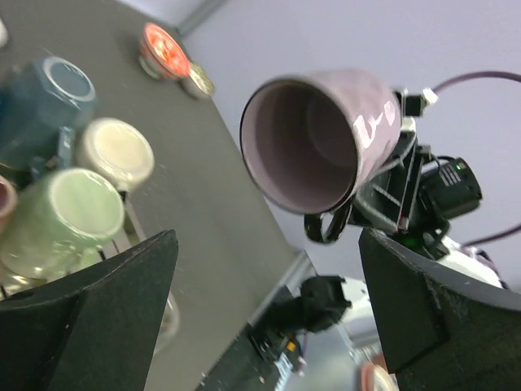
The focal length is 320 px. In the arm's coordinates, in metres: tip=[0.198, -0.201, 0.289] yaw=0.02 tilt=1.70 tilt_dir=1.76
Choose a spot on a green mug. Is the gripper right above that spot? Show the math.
Green mug: pixel (69, 213)
Going straight down, the gripper lands: left of the image
Error right in the image ≈ -0.049 m (measured parallel to the ground, though from here the point appears right of the landing spot)
Error up in the image ≈ 0.096 m
Image right, in the arm's axes = (cos(yaw), sin(yaw)) = (cos(0.02), sin(0.02)) = (1.000, 0.020)
Image up, in the arm's axes = (-sin(yaw), cos(yaw)) = (-0.020, 1.000)
Move = error right × image right + error up × image up = -0.049 × (1.000, 0.020) + 0.096 × (-0.020, 1.000) = (-0.051, 0.095) m
New position = tip + move = (0.198, -0.201) + (-0.051, 0.095) = (0.147, -0.106) m
Distance to move = √((-0.051)² + 0.095²) = 0.108 m
Lined up (within 0.02 m)? 0.108 ≥ 0.02, so no
